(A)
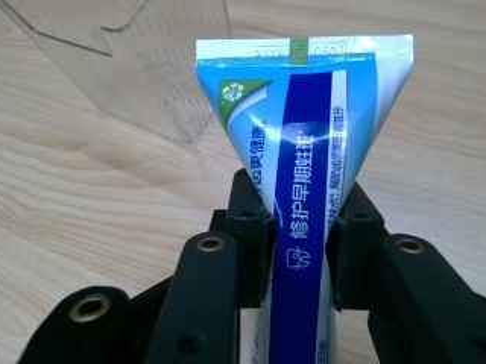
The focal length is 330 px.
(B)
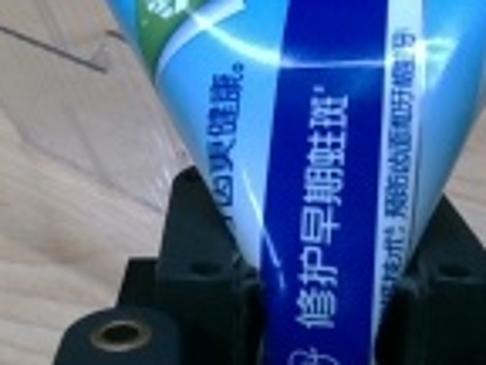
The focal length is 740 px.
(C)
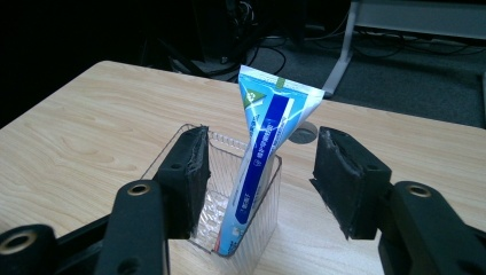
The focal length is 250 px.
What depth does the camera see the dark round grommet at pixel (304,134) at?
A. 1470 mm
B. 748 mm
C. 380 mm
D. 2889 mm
C
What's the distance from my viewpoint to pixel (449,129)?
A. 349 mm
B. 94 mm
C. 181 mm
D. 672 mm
A
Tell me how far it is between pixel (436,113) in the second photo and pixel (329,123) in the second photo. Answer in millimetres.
12 mm
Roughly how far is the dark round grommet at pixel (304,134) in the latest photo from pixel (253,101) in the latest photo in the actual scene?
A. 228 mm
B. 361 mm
A
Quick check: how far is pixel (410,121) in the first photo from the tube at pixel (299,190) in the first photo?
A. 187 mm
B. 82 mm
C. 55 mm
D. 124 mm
A
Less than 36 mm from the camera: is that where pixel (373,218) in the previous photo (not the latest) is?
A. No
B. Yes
A
